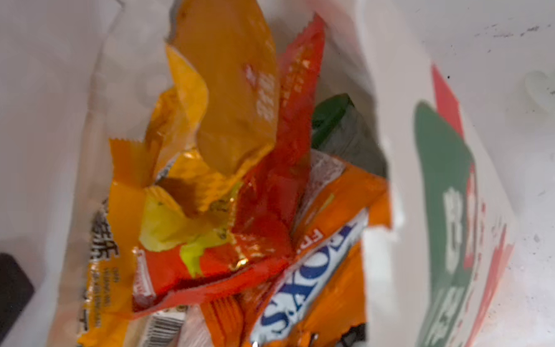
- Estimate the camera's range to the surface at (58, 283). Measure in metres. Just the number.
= 0.152
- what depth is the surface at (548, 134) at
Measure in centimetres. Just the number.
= 29.4
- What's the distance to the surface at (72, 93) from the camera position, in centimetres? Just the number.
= 15.6
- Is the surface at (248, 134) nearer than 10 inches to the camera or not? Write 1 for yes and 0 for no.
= 1
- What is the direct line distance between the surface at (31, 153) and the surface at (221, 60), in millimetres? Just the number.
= 69
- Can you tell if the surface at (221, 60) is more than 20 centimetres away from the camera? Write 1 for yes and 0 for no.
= 0
